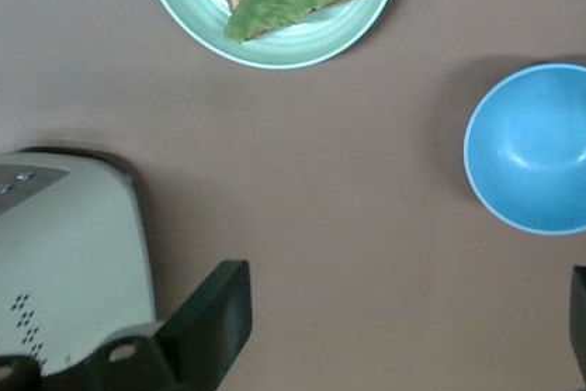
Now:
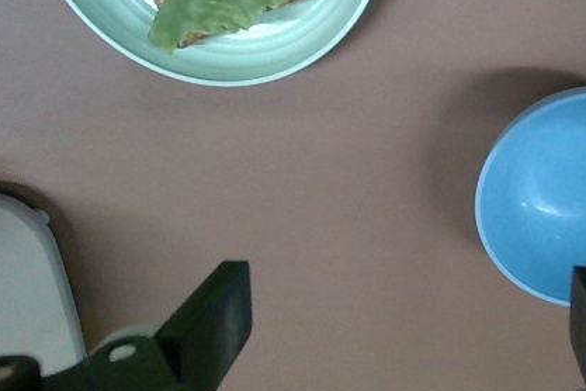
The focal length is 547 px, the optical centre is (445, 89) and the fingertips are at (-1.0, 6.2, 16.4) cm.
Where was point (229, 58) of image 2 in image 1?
[281, 48]
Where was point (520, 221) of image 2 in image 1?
[498, 168]
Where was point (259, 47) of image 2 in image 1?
[303, 40]
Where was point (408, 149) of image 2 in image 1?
[413, 118]
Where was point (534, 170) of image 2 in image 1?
[507, 128]
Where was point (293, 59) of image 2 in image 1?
[328, 48]
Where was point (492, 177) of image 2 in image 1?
[475, 133]
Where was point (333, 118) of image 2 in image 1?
[357, 95]
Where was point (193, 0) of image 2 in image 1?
[259, 3]
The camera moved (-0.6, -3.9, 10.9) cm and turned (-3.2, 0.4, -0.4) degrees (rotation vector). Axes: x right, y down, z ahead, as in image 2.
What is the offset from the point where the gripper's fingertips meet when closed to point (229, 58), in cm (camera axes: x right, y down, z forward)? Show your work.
In image 1: (281, 48)
Lens distortion: small
With the camera's turn undone = (281, 48) rotated by (3.2, -0.4, 0.4) degrees = (276, 16)
Parallax in x = 276 - 229 = 47 px
Pixels from centre = 276 - 445 = -169 px
Depth = (focal length · move right - pixels from centre · move ahead) / parallax = (547 · (-0.6) - (-169) · 10.9) / 47 = (-328.2 - (-1842.1)) / 47 = 1513.9 / 47 = 32.2 cm
Right of the camera = (x - centre x) · depth / focal length = (229 - 445) · 32.2 / 547 = -12.7 cm
Down from the camera = (y - centre y) · depth / focal length = (58 - 89) · 32.2 / 547 = -1.8 cm
From the fingertips = (right, down, depth) - fingertips = (-12.7, -1.8, 32.2) - (-1.0, 6.2, 16.4) = (-11.7, -8.0, 15.8) cm
If I closed now, would that point be between the fingertips? no
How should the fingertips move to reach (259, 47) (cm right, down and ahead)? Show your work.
In image 1: (303, 40)
Lens distortion: small
With the camera's turn undone = (303, 40) rotated by (3.2, -0.4, 0.4) degrees = (298, 8)
Parallax in x = 298 - 259 = 39 px
Pixels from centre = 298 - 445 = -147 px
Depth = (focal length · move right - pixels from centre · move ahead) / parallax = (547 · (-0.6) - (-147) · 10.9) / 39 = (-328.2 - (-1602.3)) / 39 = 1274.1 / 39 = 32.7 cm
Right of the camera = (x - centre x) · depth / focal length = (259 - 445) · 32.7 / 547 = -11.1 cm
Down from the camera = (y - centre y) · depth / focal length = (47 - 89) · 32.7 / 547 = -2.5 cm
From the fingertips = (right, down, depth) - fingertips = (-11.1, -2.5, 32.7) - (-1.0, 6.2, 16.4) = (-10.1, -8.7, 16.3) cm
If I closed now, would that point be between the fingertips? no
